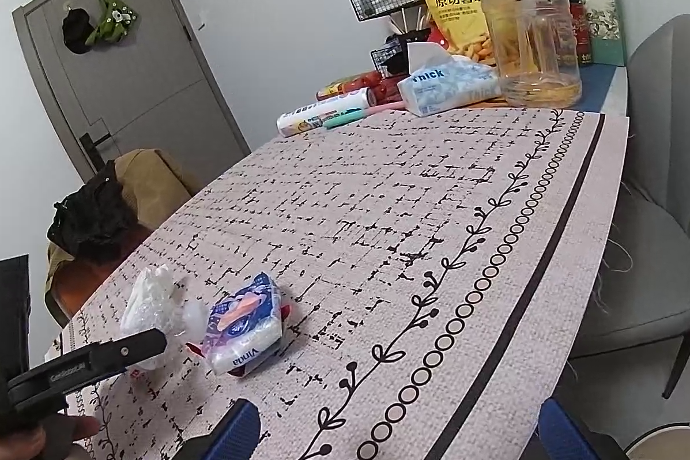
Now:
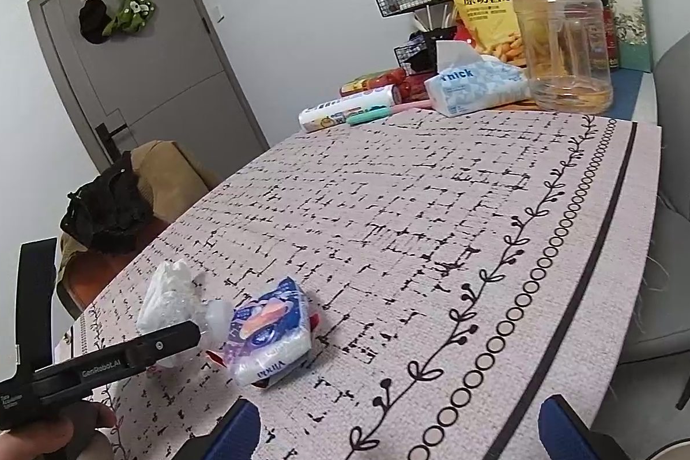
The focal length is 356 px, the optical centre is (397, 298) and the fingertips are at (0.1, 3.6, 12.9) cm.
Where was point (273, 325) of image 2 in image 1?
[247, 316]
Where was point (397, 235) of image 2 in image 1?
[366, 230]
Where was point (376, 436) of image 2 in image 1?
[342, 415]
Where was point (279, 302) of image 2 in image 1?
[254, 295]
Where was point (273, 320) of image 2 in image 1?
[247, 312]
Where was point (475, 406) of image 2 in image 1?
[434, 383]
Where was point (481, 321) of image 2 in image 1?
[441, 305]
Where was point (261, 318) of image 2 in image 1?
[237, 311]
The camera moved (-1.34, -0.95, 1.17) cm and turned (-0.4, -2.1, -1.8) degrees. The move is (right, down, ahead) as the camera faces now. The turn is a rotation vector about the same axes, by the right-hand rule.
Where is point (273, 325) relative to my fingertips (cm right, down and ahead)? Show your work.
Same point in image 1: (247, 316)
Lens distortion: small
With the camera's turn undone = (247, 316) rotated by (0.4, 2.1, 1.8) degrees = (262, 309)
Disparity in y = 309 - 325 = -16 px
Pixels from centre = 309 - 298 = 11 px
Depth = (focal length * move down - pixels from centre * move ahead) / disparity = (356 * (-0.95) - 11 * 1.17) / (-16) = (-338.2 - 12.87) / (-16) = -351.07 / (-16) = 21.9 cm
Right of the camera: about -8.0 cm
Down from the camera: about 1.7 cm
From the fingertips = (right, down, depth) - fingertips = (-8.0, 1.7, 21.9) - (0.1, 3.6, 12.9) = (-8.1, -1.9, 9.0) cm
Between the fingers? no
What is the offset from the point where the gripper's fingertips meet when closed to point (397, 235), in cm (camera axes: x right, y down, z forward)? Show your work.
Same point in image 1: (366, 230)
Lens distortion: small
With the camera's turn undone = (366, 230) rotated by (0.4, 2.1, 1.8) degrees = (381, 227)
Disparity in x = 381 - 397 = -16 px
Pixels from centre = 381 - 397 = -16 px
Depth = (focal length * move right - pixels from centre * move ahead) / disparity = (356 * (-1.34) - (-16) * 1.17) / (-16) = (-477.04 - (-18.72)) / (-16) = -458.32 / (-16) = 28.6 cm
Right of the camera = (x - centre x) * depth / focal length = (397 - 397) * 28.6 / 356 = 0.0 cm
Down from the camera = (y - centre y) * depth / focal length = (235 - 298) * 28.6 / 356 = -5.1 cm
From the fingertips = (right, down, depth) - fingertips = (0.0, -5.1, 28.6) - (0.1, 3.6, 12.9) = (-0.1, -8.7, 15.7) cm
Between the fingers? no
